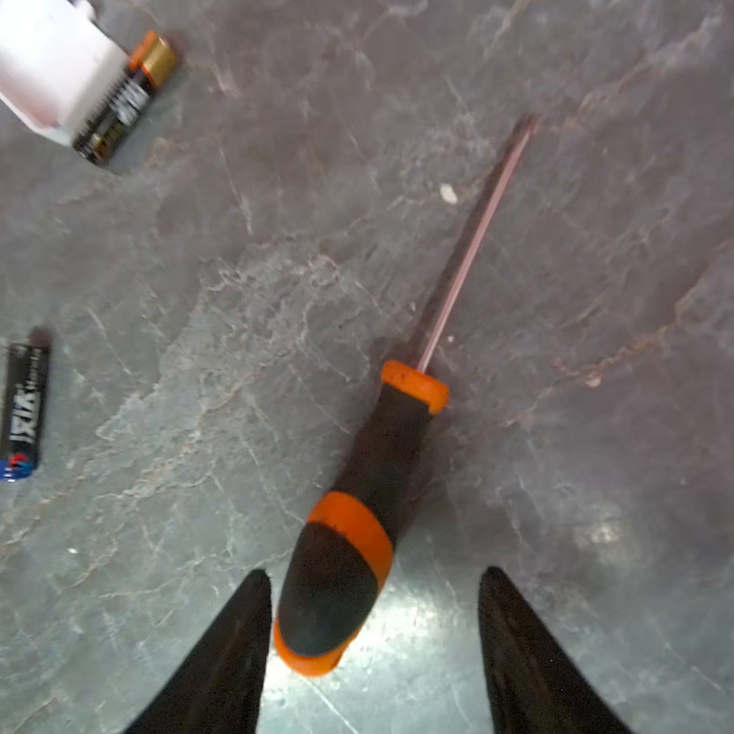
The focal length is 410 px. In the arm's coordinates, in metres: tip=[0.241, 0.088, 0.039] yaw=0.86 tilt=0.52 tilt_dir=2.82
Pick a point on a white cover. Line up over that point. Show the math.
White cover: at (38, 63)
Spot straight below the gripper: (373, 572)
Error right in the image ≈ -0.117 m
Error up in the image ≈ 0.143 m
Image right, in the arm's axes = (cos(yaw), sin(yaw)) = (cos(0.86), sin(0.86)) = (0.652, 0.758)
Image up, in the arm's axes = (-sin(yaw), cos(yaw)) = (-0.758, 0.652)
Move = error right * image right + error up * image up = -0.117 * (0.652, 0.758) + 0.143 * (-0.758, 0.652) = (-0.185, 0.005) m
Goal = tip + move = (0.241, 0.088) + (-0.185, 0.005) = (0.056, 0.093) m
Distance to move = sqrt((-0.185)^2 + 0.005^2) = 0.185 m
Lined up to begin with (within 0.02 m)? 0.185 >= 0.02, so no
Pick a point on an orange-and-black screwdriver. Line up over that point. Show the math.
Orange-and-black screwdriver: at (362, 508)
Spot straight below the gripper: (373, 572)
Error right in the image ≈ -0.003 m
Error up in the image ≈ 0.014 m
Image right, in the arm's axes = (cos(yaw), sin(yaw)) = (cos(0.86), sin(0.86)) = (0.652, 0.758)
Image up, in the arm's axes = (-sin(yaw), cos(yaw)) = (-0.758, 0.652)
Move = error right * image right + error up * image up = -0.003 * (0.652, 0.758) + 0.014 * (-0.758, 0.652) = (-0.013, 0.007) m
Goal = tip + move = (0.241, 0.088) + (-0.013, 0.007) = (0.228, 0.095) m
Distance to move = sqrt((-0.013)^2 + 0.007^2) = 0.015 m
Lined up to begin with (within 0.02 m)? 0.015 < 0.02, so yes
